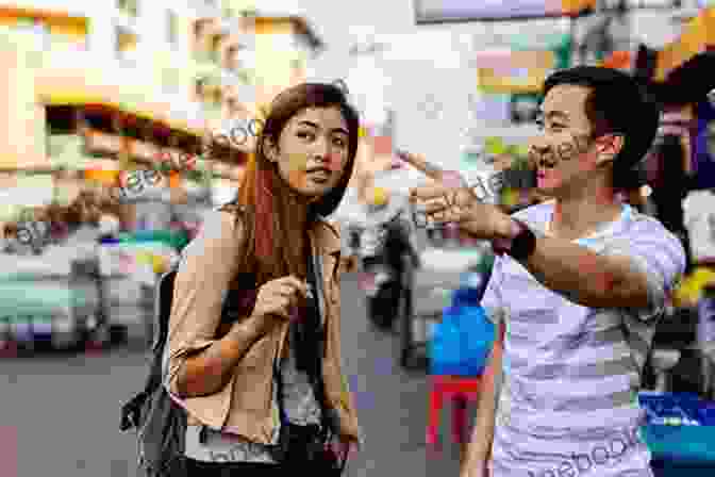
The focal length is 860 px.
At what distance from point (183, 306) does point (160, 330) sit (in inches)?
9.3

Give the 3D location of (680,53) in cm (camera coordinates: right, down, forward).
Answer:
(209, -119, 558)

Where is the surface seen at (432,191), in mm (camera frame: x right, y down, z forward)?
(115, -73, 1323)

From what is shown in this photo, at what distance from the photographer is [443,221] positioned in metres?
1.35

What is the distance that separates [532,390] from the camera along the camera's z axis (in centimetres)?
197

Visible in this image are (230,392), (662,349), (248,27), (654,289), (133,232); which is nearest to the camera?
(654,289)

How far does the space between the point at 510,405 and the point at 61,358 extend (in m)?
9.16

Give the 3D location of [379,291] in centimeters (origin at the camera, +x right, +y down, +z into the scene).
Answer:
(34, 82, 1338)

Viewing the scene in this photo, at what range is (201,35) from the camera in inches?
1983

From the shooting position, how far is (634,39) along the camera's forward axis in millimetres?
6852

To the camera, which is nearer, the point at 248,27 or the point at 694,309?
the point at 694,309

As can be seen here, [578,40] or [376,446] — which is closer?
[376,446]

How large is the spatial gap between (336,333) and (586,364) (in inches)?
27.1

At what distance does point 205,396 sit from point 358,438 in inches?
21.2

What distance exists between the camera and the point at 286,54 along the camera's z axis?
77188 millimetres

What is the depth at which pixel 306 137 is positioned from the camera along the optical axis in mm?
2111

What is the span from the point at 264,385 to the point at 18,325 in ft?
31.1

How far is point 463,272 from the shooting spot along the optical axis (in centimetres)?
987

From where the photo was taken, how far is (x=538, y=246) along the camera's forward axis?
1.44m

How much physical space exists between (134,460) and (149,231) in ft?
30.6

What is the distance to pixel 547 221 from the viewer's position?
7.04 feet

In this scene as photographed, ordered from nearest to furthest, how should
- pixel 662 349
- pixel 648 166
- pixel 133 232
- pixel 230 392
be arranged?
pixel 230 392 → pixel 662 349 → pixel 648 166 → pixel 133 232

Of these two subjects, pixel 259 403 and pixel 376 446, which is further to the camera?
pixel 376 446
